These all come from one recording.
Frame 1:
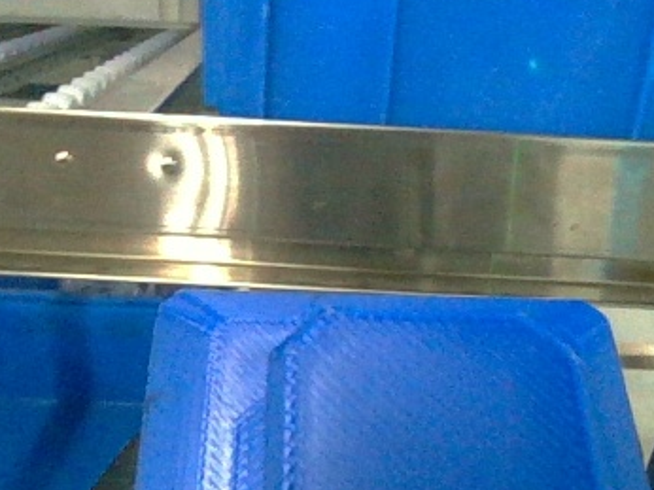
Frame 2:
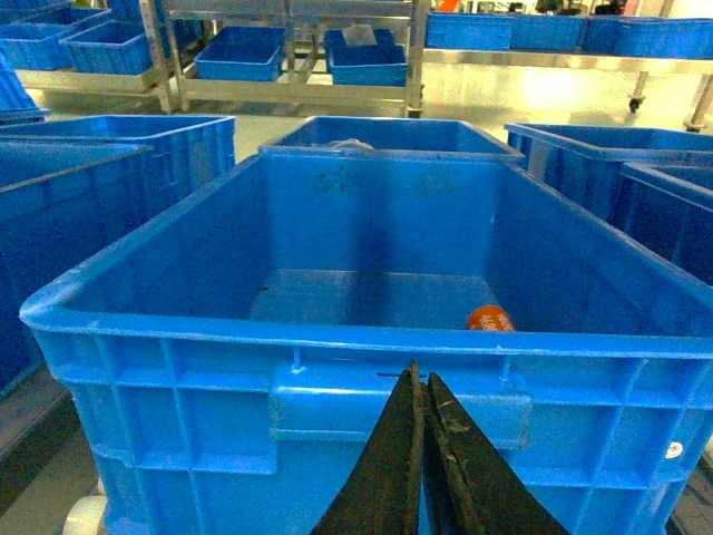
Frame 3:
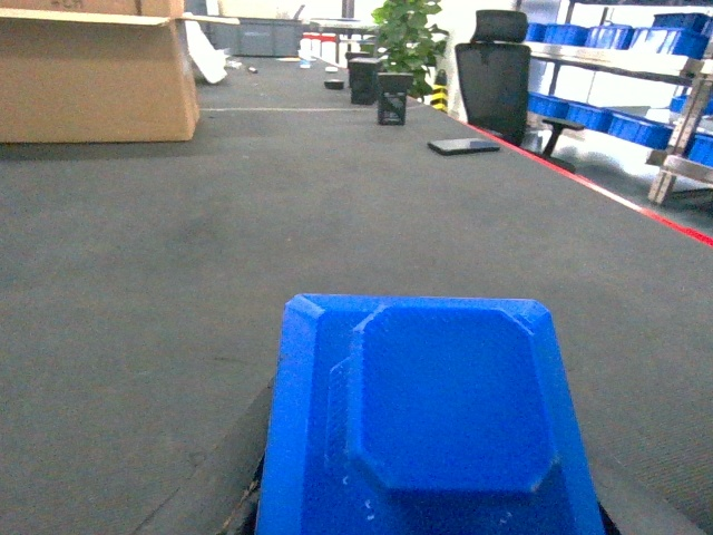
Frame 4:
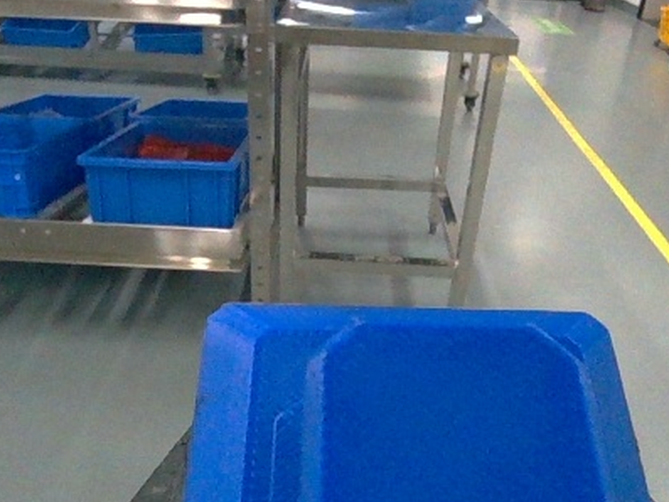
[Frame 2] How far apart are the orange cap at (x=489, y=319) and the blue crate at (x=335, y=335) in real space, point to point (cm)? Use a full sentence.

The 3D distance between the orange cap at (x=489, y=319) and the blue crate at (x=335, y=335) comes to 28.0 cm.

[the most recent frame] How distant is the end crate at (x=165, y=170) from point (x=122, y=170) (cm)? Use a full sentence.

As the crow flies, point (x=122, y=170) to the end crate at (x=165, y=170) is 9.8 cm.

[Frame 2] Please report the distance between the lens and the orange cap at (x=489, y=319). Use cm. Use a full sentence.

The camera sees the orange cap at (x=489, y=319) at a depth of 42.1 cm.

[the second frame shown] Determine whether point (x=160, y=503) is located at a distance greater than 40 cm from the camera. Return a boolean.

false

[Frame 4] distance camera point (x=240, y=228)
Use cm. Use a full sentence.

The distance from the camera to point (x=240, y=228) is 156.0 cm.

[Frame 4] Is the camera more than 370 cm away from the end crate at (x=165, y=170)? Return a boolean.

false

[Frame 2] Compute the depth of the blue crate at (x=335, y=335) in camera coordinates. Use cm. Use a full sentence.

The distance between the lens and the blue crate at (x=335, y=335) is 17.3 cm.

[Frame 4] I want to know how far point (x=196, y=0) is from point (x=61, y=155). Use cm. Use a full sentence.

Point (x=196, y=0) and point (x=61, y=155) are 69.2 cm apart.

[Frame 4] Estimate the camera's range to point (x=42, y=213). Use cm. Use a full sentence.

Point (x=42, y=213) lies at roughly 160.4 cm from the camera.

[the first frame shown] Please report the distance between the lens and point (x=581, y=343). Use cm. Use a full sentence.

The camera sees point (x=581, y=343) at a depth of 6.9 cm.

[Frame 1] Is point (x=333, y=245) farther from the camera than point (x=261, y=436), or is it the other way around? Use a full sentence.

Of the two, point (x=333, y=245) and point (x=261, y=436), the farther is point (x=333, y=245).

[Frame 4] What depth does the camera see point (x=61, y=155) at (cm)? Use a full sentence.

The distance between the lens and point (x=61, y=155) is 177.1 cm.

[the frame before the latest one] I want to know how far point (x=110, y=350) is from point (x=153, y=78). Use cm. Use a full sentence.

The Euclidean distance from point (x=110, y=350) to point (x=153, y=78) measures 73.7 cm.

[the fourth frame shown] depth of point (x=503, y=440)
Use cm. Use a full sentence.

In camera coordinates, point (x=503, y=440) has a depth of 6.6 cm.

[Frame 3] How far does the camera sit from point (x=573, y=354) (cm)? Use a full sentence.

From the lens, point (x=573, y=354) is about 44.0 cm away.

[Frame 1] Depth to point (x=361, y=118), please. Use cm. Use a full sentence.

The range from the camera to point (x=361, y=118) is 41.8 cm.

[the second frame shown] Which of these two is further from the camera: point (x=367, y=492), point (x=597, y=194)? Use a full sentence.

Of point (x=367, y=492) and point (x=597, y=194), the one farther from the camera is point (x=597, y=194).

